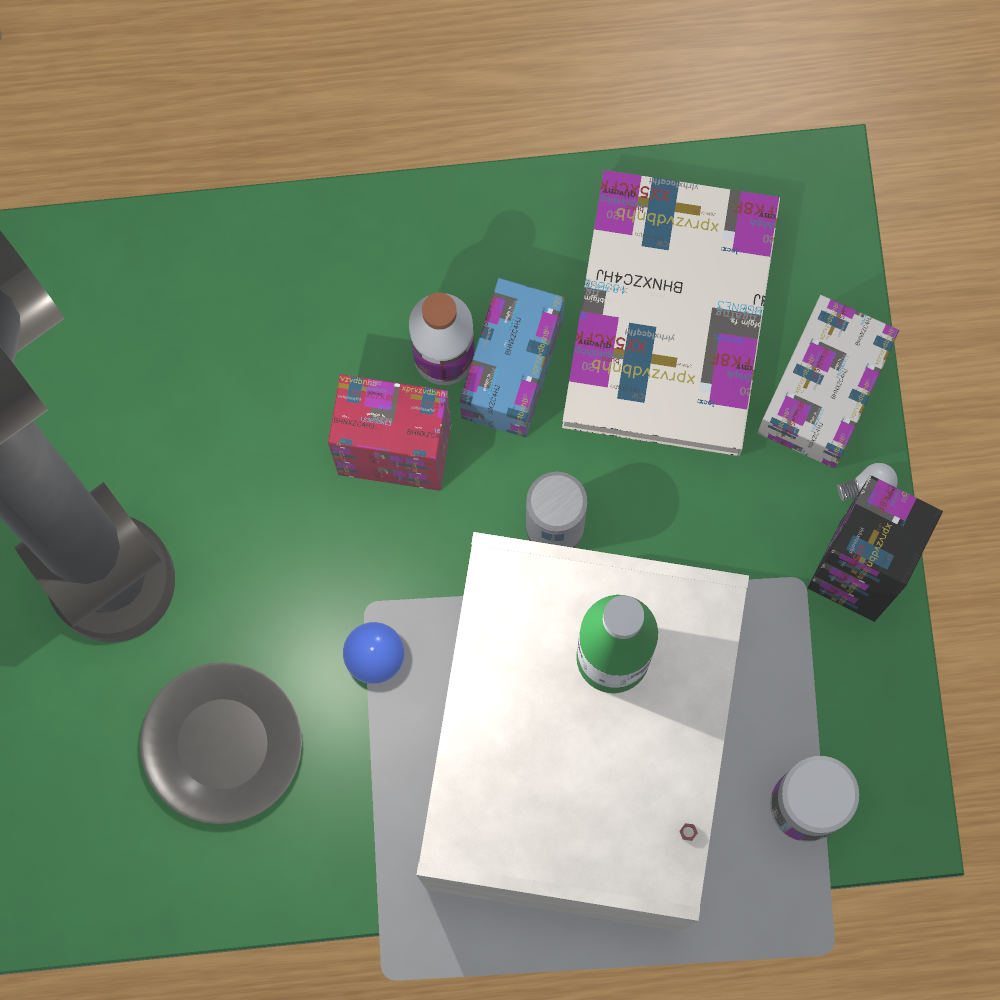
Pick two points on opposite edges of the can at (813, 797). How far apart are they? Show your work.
True size: about 6.5 cm
Edge pixels: (787, 772), (842, 826)
Size in the image = sqrt((842 - 787)^2 + (826 - 772)^2) = 77 px
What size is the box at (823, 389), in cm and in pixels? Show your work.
True size: about 13.7 cm
Edge pixels: (796, 450), (859, 312)
Size in the image = sqrt((859 - 796)^2 + (450 - 312)^2) = 152 px
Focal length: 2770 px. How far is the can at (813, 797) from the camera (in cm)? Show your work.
Depth = focal length * true size / size in the image = 2770 * 6.5 / 77 = 233.8 cm
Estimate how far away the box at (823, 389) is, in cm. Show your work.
Depth = focal length * true size / size in the image = 2770 * 13.7 / 152 = 249.7 cm
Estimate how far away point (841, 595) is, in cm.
248.2
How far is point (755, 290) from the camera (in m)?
2.55
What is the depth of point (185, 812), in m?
2.48
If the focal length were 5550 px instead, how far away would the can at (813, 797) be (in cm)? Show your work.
Depth = focal length * true size / size in the image = 5550 * 6.5 / 77 = 468.5 cm
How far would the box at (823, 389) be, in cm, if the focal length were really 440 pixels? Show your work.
Depth = focal length * true size / size in the image = 440 * 13.7 / 152 = 39.7 cm
